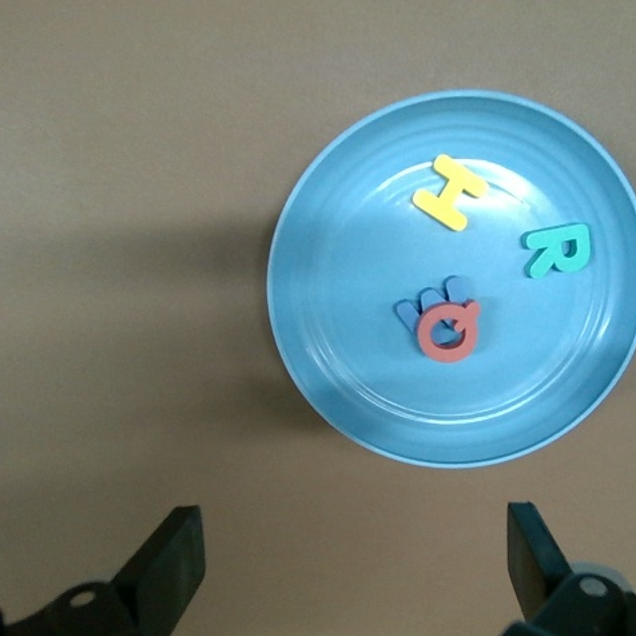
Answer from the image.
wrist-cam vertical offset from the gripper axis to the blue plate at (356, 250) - Up 85 mm.
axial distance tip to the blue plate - 126 mm.
